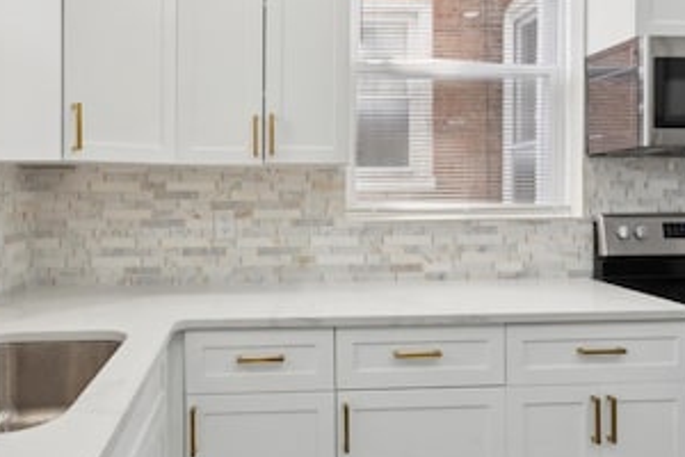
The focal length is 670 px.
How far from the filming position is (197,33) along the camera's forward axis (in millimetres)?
2199

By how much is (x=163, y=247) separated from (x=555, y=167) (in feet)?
5.43

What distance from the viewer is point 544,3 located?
283 cm

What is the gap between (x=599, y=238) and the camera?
9.04 ft

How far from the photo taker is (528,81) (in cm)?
284

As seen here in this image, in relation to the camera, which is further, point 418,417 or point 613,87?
point 613,87

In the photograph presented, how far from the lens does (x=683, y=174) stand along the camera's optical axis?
2.84m

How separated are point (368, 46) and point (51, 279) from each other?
1.57 meters

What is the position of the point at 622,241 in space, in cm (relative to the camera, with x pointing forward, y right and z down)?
(275, 111, 4)

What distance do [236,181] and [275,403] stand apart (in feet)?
3.01

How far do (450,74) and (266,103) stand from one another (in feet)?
2.92

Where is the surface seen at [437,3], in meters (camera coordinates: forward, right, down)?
(2.76, 0.39, -0.95)

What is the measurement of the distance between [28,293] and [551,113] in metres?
2.19

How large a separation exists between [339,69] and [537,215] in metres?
1.07

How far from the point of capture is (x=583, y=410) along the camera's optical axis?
2.18 metres

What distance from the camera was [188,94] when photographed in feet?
7.23

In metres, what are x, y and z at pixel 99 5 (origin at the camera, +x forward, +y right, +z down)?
(1.97, -0.75, -0.69)

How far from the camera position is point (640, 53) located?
2.40 metres

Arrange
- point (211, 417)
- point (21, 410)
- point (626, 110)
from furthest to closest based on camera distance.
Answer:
1. point (626, 110)
2. point (211, 417)
3. point (21, 410)

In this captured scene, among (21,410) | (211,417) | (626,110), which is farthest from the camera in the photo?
(626,110)

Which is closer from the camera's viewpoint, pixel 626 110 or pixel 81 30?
pixel 81 30

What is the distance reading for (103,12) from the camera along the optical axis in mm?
1982
